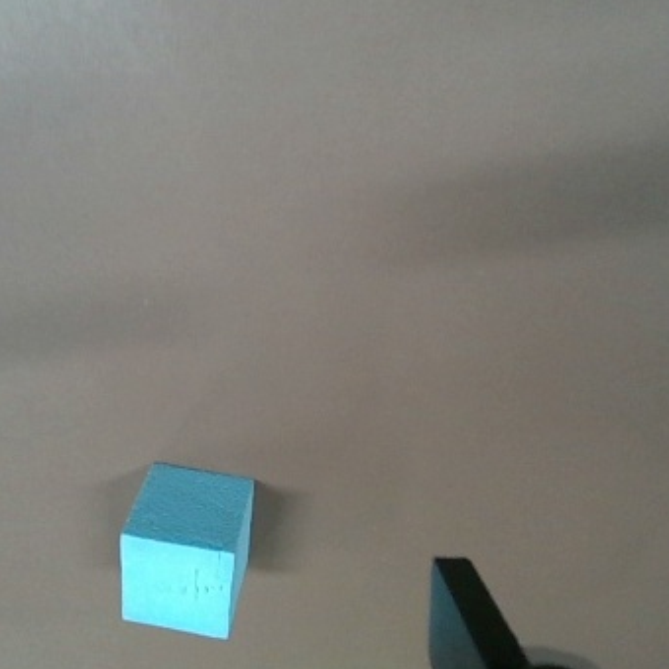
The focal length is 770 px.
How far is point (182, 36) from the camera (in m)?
0.326
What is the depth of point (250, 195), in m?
0.351
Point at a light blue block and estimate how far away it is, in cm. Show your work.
Position in the image: (185, 534)
Opposite edges: (169, 629), (198, 470)
Size in pixels = √((198 - 169)² + (629 - 470)²) = 162 px
Actual size ≈ 8.2 cm
Distance from the camera = focal length × actual size / size in pixels = 770 × 8.2 / 162 = 39.0 cm
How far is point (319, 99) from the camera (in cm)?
32.8
